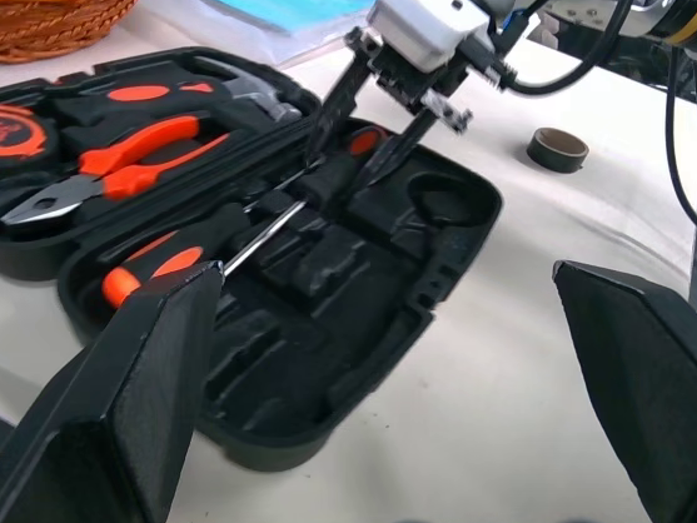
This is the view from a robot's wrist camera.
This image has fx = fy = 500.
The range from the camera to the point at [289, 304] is 23.2 cm.
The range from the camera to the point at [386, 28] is 23.0 cm.
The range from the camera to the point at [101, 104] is 29.3 cm.
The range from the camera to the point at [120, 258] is 21.7 cm.
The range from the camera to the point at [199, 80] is 34.6 cm.
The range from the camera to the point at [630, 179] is 42.6 cm.
